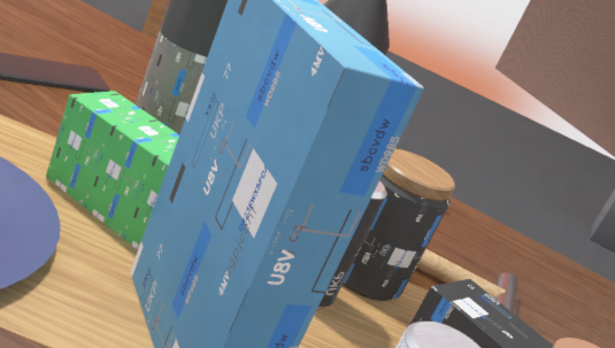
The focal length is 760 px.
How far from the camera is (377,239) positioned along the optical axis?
30.41 inches

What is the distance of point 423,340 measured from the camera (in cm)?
52.6

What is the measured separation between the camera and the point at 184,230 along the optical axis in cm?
58.1

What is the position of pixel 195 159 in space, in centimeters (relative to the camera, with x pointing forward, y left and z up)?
(58.4, 8.6, 1.2)

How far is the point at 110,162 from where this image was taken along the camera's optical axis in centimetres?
71.0

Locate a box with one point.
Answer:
(262, 199)

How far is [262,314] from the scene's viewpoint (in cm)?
49.4

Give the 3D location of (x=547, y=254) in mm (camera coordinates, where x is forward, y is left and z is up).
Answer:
(1124, -343, -115)

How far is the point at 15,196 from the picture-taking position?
2.248 feet

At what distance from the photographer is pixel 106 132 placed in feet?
2.32

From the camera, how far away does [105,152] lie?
712 millimetres

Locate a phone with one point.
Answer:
(45, 72)
